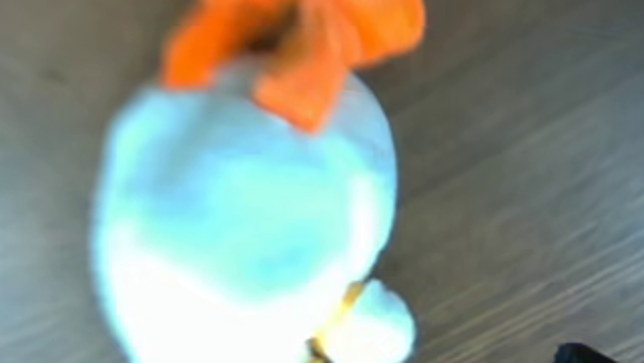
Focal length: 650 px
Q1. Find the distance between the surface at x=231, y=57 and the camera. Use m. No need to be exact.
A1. The range from the camera to the surface at x=231, y=57 is 0.18 meters.

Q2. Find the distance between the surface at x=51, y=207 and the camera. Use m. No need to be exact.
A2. The range from the camera to the surface at x=51, y=207 is 0.20 meters.

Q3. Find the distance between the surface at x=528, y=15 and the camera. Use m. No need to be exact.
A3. The range from the camera to the surface at x=528, y=15 is 0.20 meters.

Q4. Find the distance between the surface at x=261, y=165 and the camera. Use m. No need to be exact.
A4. The range from the camera to the surface at x=261, y=165 is 0.16 meters.

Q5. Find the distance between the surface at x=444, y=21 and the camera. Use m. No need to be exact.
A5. The range from the camera to the surface at x=444, y=21 is 0.20 meters.

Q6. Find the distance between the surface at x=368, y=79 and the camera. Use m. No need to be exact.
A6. The range from the camera to the surface at x=368, y=79 is 0.20 meters.

